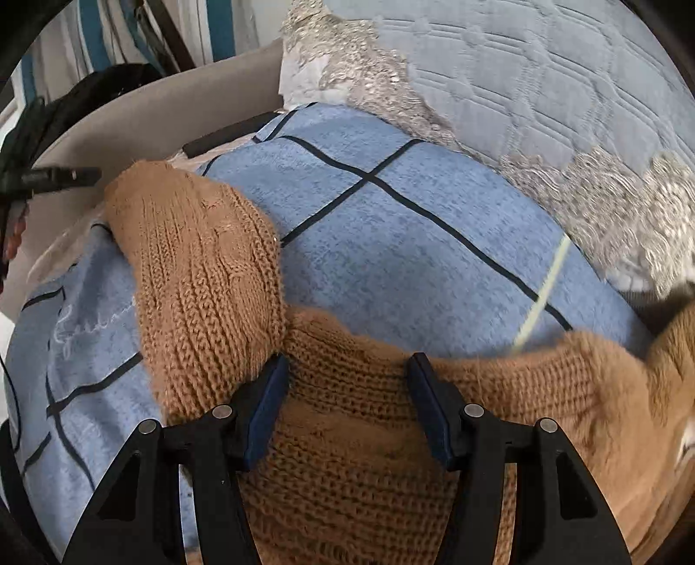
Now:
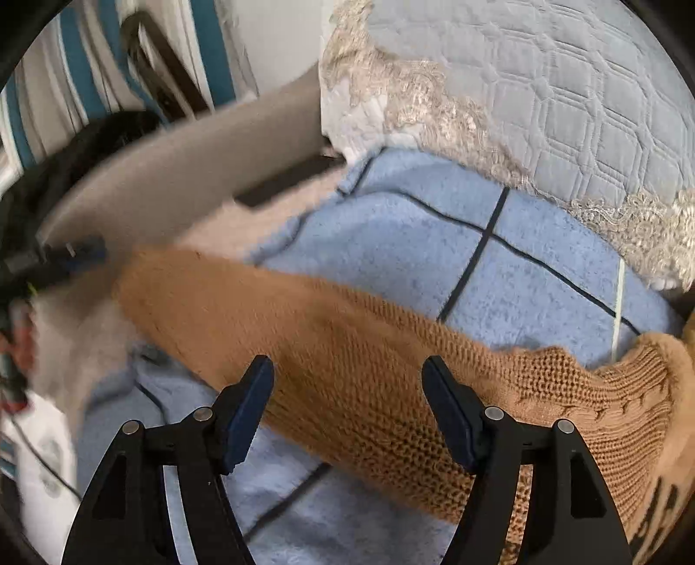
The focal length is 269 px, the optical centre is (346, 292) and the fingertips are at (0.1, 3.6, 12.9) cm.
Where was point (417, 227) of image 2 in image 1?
[298, 169]
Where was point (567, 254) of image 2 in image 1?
[476, 213]
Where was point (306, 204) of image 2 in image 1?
[230, 151]
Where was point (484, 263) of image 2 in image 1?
[348, 204]
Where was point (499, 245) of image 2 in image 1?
[378, 189]
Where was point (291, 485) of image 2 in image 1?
[107, 369]
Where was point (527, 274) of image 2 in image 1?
[401, 222]
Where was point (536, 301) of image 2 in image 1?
[399, 252]
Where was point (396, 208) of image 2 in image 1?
[287, 152]
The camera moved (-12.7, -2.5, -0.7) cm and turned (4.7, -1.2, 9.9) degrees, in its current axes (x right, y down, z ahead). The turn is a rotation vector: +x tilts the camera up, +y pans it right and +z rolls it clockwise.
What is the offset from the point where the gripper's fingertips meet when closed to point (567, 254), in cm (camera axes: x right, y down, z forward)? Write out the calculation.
Match in image 1: (476, 213)
Lens distortion: too large to triangulate
Depth by eye ≈ 21.5 cm
Right of the camera ≈ 23.9 cm
Down from the camera ≈ -4.1 cm
Offset = (right, down, depth) - fingertips = (23.9, -4.1, 21.5) - (0.1, 3.6, 12.9) = (23.8, -7.7, 8.6) cm
Between the fingers? no
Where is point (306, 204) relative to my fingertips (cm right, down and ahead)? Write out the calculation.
Match in image 1: (230, 151)
Lens distortion: too large to triangulate
Depth by eye ≈ 32.5 cm
Right of the camera ≈ -5.1 cm
Down from the camera ≈ -11.1 cm
Offset = (right, down, depth) - fingertips = (-5.1, -11.1, 32.5) - (0.1, 3.6, 12.9) = (-5.2, -14.7, 19.6) cm
Between the fingers? no
